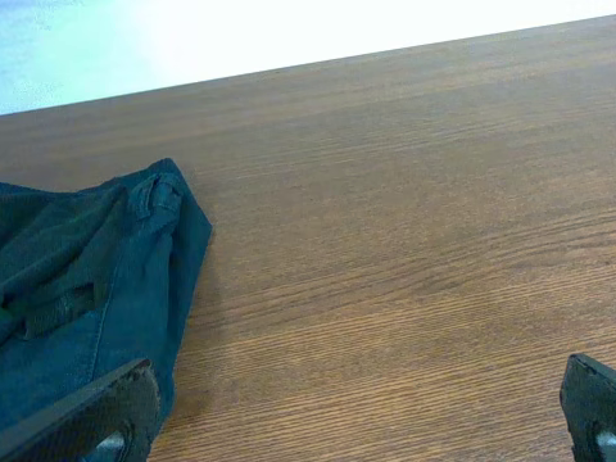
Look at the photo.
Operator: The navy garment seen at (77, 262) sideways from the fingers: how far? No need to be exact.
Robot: 0.17 m to the left.
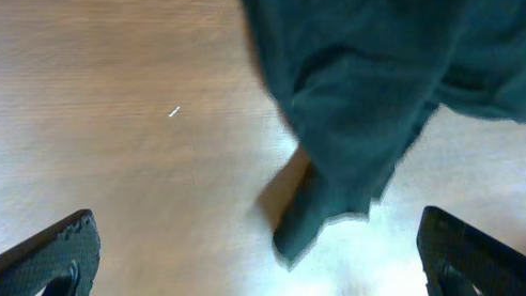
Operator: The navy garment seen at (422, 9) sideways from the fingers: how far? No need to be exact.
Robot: 0.09 m to the right.
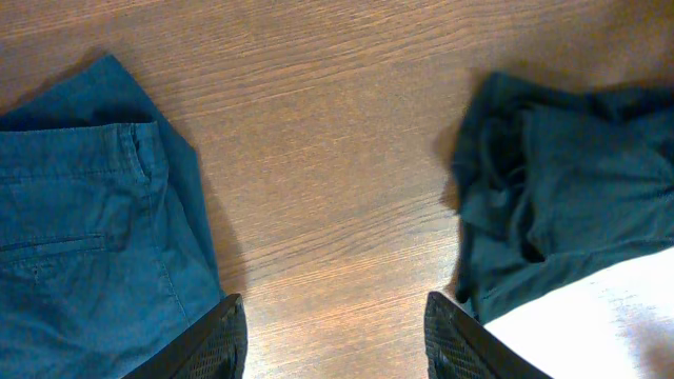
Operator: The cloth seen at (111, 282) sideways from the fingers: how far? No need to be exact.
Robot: 0.20 m to the left.
